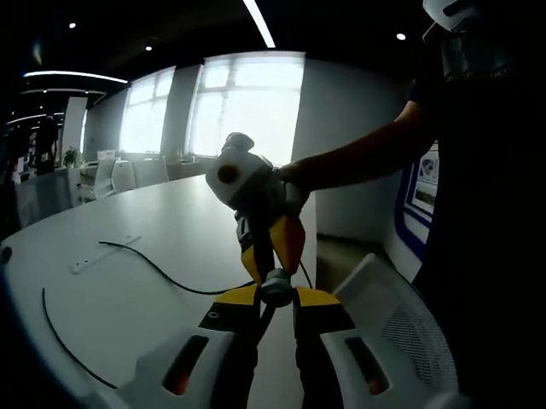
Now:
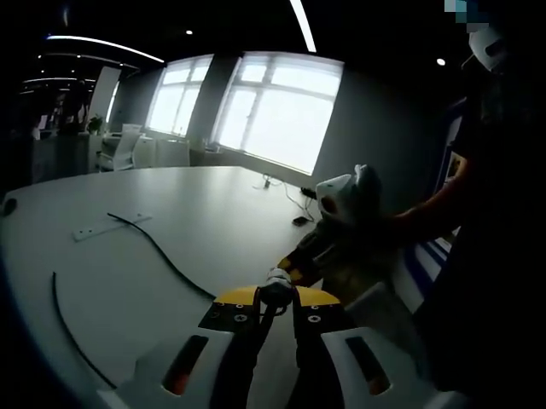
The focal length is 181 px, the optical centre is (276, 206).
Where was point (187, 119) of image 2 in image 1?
[159, 135]
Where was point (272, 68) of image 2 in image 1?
[234, 70]
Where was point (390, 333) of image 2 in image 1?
[389, 301]
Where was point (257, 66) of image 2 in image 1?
[219, 70]
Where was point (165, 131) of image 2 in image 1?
[140, 151]
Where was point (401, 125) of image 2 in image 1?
[370, 104]
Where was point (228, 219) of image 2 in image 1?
[214, 224]
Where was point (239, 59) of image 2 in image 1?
[200, 66]
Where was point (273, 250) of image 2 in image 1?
hidden
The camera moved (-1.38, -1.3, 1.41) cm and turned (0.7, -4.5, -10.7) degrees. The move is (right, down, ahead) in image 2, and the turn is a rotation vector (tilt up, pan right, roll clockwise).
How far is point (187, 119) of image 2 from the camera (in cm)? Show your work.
Same point in image 1: (159, 135)
Lens distortion: too large to triangulate
Estimated depth ≈ 297.8 cm
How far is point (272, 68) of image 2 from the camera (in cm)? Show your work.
Same point in image 1: (234, 70)
Lens distortion: too large to triangulate
Estimated depth ≈ 231.4 cm
